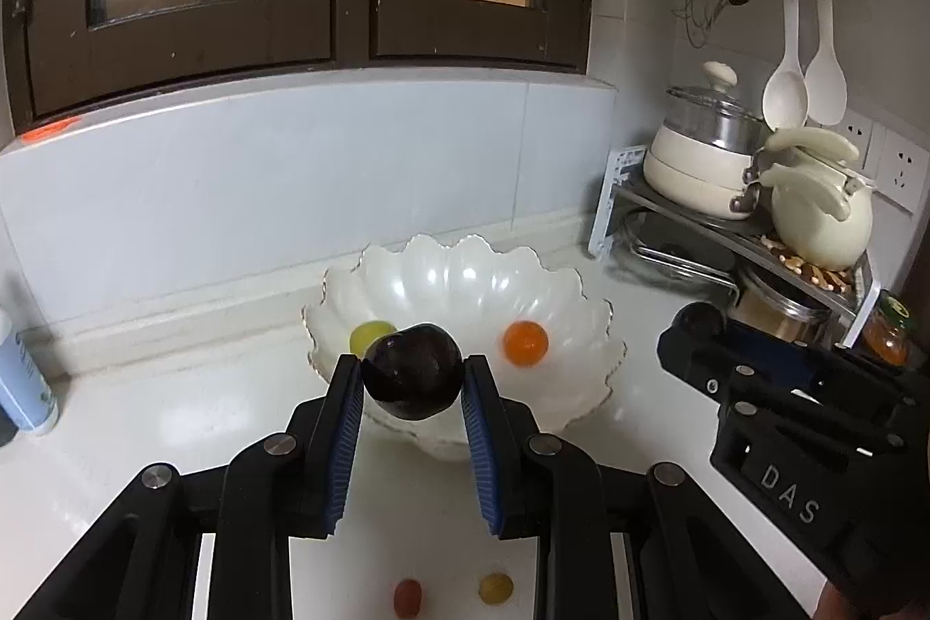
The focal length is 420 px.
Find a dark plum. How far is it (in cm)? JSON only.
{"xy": [413, 371], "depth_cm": 11.1}
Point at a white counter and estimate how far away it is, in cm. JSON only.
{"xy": [145, 431], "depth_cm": 30.0}
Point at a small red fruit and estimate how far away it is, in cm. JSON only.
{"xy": [406, 598], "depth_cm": 19.7}
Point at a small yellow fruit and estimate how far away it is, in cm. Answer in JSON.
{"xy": [494, 589], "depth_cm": 19.8}
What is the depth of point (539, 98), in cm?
47.6
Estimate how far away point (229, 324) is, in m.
0.41
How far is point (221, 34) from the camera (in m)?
0.34
